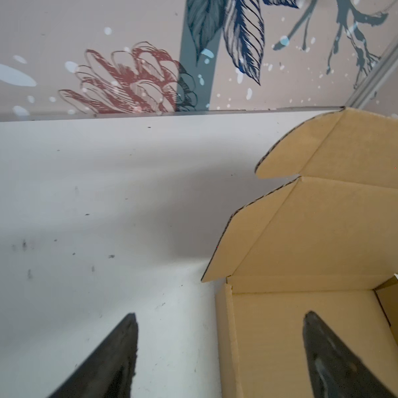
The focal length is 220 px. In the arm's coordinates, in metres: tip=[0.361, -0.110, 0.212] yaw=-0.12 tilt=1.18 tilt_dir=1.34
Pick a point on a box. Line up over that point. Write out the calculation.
Box: pixel (333, 241)
Going straight down, the gripper lands at: (168, 368)
Offset right in the picture ≈ 0.142 m
Offset up in the picture ≈ 0.091 m
Picture right, in the arm's axes = (cos(yaw), sin(yaw)) = (cos(-0.12), sin(-0.12)) = (0.993, -0.120)
Picture up, in the arm's axes = (-sin(yaw), cos(yaw)) = (0.120, 0.993)
Move = offset right * picture right + offset up * picture up = 0.142 * (0.993, -0.120) + 0.091 * (0.120, 0.993) = (0.152, 0.073) m
New position = tip + move = (0.361, -0.110) + (0.152, 0.073) = (0.513, -0.037) m
Length of the move = sqrt(0.152^2 + 0.073^2) = 0.169 m
Already lined up (within 0.02 m)? 0.169 >= 0.02, so no
